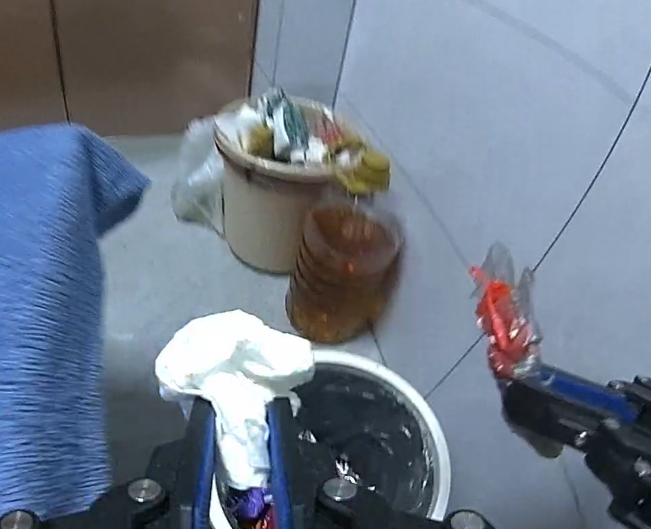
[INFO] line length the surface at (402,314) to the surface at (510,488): 0.340 m
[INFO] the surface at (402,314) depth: 0.697 m
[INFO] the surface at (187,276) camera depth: 0.797 m
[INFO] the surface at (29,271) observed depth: 0.188 m
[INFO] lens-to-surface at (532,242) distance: 0.421 m
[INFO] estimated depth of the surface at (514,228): 0.448 m
